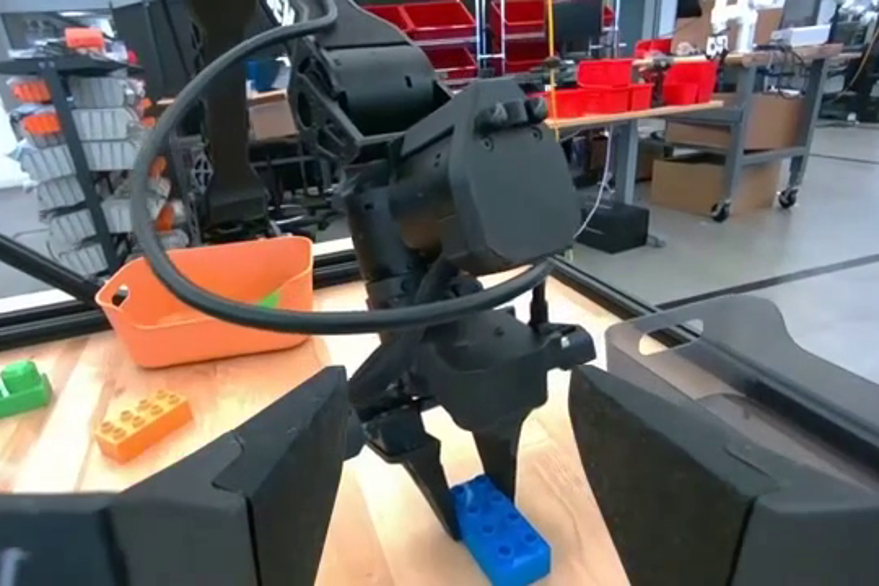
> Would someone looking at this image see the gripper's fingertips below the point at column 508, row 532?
no
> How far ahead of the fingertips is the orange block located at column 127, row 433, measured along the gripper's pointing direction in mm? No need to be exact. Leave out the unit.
233
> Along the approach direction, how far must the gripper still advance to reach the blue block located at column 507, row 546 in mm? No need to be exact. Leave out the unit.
116
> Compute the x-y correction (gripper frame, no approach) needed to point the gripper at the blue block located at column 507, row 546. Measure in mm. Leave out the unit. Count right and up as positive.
[41, -162]
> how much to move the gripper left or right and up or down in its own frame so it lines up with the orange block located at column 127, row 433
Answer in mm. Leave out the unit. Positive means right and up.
[-218, -176]
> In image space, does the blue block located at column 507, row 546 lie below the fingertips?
yes
